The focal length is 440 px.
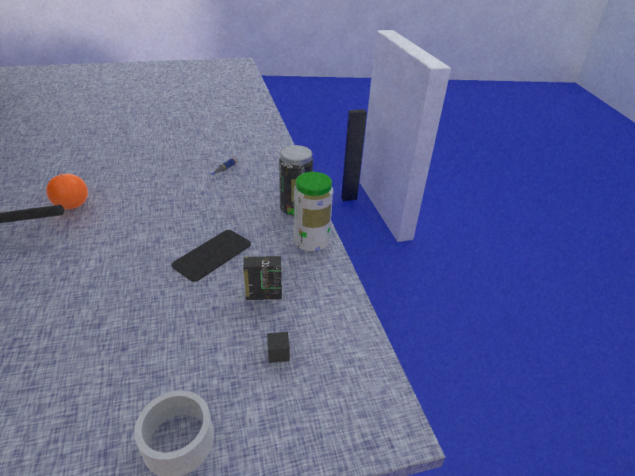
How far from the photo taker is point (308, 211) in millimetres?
847

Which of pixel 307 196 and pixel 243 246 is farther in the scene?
pixel 243 246

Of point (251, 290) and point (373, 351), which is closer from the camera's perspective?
point (373, 351)

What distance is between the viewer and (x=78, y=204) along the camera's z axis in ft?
3.227

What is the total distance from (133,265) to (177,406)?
352mm

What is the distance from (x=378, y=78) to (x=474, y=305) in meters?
1.203

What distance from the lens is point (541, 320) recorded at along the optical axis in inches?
73.89

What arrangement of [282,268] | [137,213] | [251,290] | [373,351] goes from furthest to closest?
[137,213] > [282,268] > [251,290] > [373,351]

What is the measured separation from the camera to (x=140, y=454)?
22.74 inches

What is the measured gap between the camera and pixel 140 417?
56.7 centimetres

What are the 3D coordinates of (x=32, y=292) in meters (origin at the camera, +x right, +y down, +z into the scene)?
(-0.513, 0.098, 0.795)

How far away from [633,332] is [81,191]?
2.102 metres

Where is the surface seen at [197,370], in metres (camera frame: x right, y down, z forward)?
(-0.186, 0.204, 0.681)

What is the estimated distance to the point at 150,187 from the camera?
3.555 ft

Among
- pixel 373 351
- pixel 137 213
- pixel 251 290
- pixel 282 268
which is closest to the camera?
pixel 373 351

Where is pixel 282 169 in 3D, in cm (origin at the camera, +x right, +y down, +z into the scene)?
(-7.4, -14.7, 94.4)

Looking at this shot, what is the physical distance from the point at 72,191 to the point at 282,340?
0.607 meters

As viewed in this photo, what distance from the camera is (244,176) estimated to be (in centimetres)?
114.2

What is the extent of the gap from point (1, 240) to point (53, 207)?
0.141 m

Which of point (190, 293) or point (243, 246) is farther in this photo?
point (243, 246)

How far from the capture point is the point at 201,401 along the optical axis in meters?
0.588

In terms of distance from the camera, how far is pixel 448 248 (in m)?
2.238

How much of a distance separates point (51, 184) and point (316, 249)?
23.28 inches
